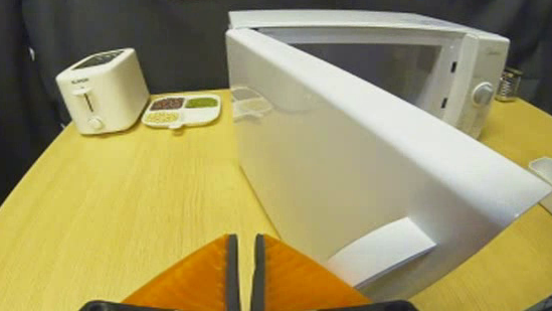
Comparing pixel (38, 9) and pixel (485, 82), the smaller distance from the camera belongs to pixel (485, 82).
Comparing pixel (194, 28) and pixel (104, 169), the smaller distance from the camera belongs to pixel (104, 169).
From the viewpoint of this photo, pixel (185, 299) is 9.3 cm away.
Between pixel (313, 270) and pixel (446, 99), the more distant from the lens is pixel (446, 99).
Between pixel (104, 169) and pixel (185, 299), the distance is 45.0 cm.
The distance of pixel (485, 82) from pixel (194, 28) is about 62.4 cm.
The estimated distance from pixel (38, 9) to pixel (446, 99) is 88.9 cm.
